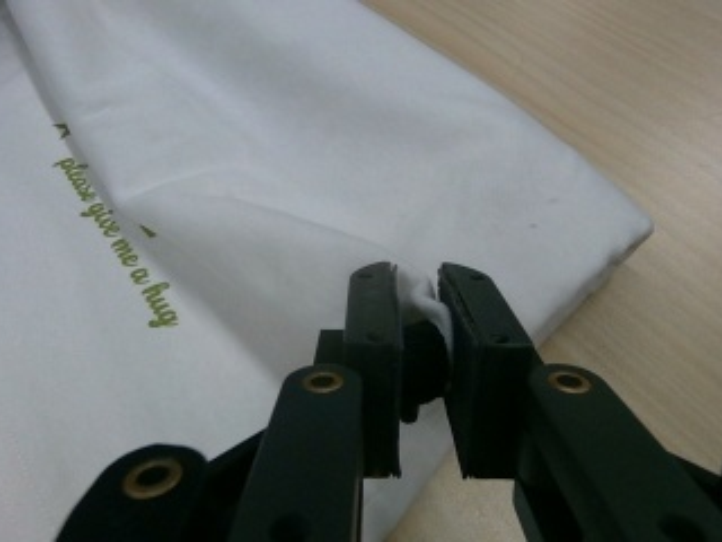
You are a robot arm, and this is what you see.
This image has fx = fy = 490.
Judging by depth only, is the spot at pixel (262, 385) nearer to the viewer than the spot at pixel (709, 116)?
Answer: Yes
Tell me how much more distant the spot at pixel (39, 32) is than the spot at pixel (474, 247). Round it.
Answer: 3 inches
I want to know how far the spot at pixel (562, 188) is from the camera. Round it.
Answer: 6 inches
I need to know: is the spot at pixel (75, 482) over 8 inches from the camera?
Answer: No
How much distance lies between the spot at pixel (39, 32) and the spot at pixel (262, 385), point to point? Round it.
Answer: 7 inches
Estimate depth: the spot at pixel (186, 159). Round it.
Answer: 7 inches
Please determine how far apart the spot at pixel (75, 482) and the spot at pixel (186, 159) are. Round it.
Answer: 4 inches
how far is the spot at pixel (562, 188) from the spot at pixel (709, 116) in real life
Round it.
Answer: 4 inches
